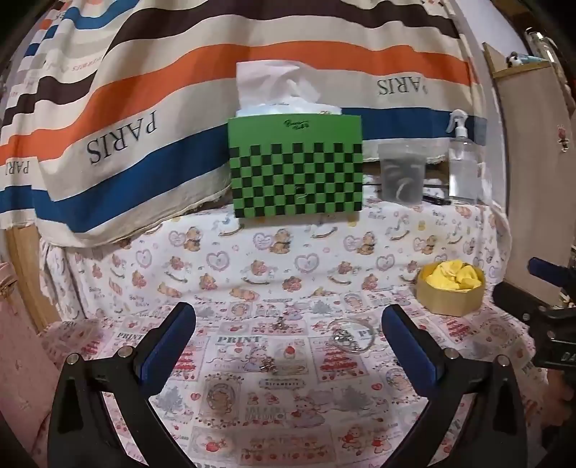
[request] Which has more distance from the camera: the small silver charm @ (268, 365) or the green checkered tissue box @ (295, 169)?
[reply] The green checkered tissue box lies farther out.
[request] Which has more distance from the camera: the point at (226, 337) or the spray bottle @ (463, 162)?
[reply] The spray bottle @ (463, 162) lies farther out.
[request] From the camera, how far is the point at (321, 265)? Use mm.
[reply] The point at (321, 265) sits about 326 millimetres away.
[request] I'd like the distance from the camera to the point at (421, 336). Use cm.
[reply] The depth is 7.1 centimetres.
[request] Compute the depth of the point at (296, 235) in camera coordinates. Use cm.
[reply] Roughly 31.3 centimetres from the viewpoint.
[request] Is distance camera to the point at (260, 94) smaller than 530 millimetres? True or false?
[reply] true
